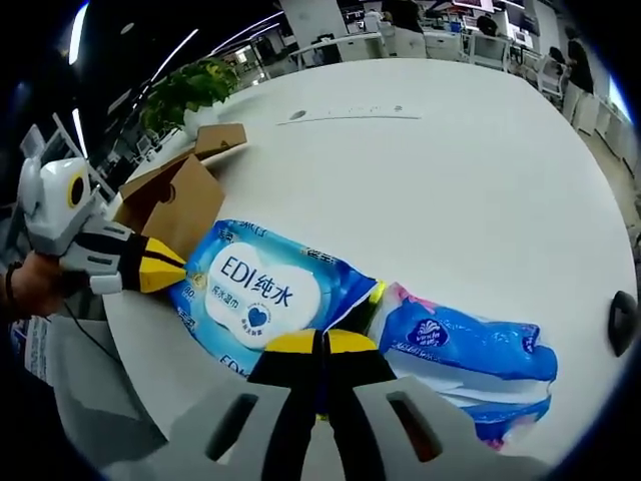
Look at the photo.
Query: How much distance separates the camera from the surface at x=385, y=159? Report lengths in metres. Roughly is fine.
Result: About 0.24 metres from the camera.
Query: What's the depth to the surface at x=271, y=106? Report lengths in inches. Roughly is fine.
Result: Its depth is about 20 inches.
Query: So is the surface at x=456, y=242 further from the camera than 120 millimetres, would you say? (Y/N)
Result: Y
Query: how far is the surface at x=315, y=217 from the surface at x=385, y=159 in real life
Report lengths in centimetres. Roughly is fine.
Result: Roughly 11 centimetres in a straight line.
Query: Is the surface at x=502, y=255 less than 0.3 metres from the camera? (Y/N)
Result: Y
